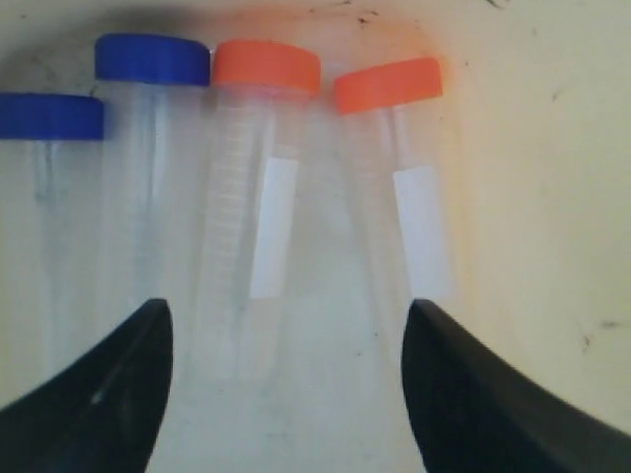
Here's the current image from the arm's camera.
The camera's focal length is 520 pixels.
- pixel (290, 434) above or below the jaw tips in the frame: below
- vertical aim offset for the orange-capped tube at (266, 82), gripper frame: 2 in up
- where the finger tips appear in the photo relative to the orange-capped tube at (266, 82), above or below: below
